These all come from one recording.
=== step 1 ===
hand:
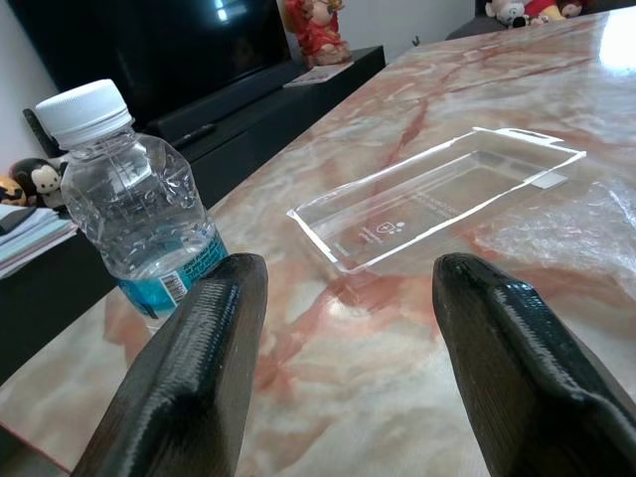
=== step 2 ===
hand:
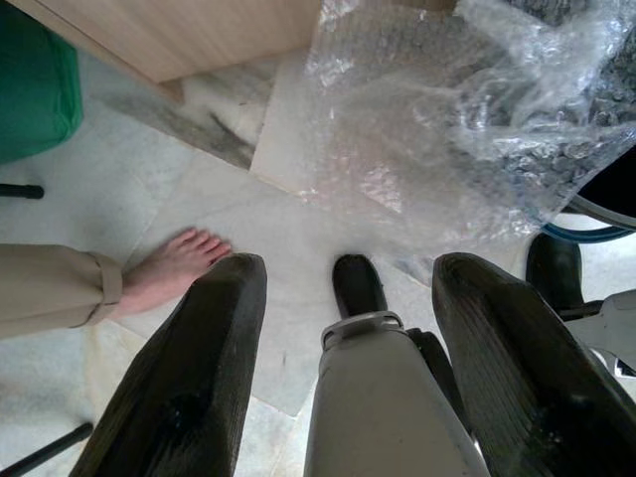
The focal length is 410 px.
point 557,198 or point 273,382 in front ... Point 557,198.
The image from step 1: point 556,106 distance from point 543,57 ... 20.6 centimeters.
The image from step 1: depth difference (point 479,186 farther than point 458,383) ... 19.2 centimeters.
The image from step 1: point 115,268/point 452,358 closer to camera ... Point 452,358.
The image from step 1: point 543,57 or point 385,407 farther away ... Point 543,57.
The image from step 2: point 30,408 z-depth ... 68.8 centimeters.
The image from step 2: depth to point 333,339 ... 27.2 centimeters.
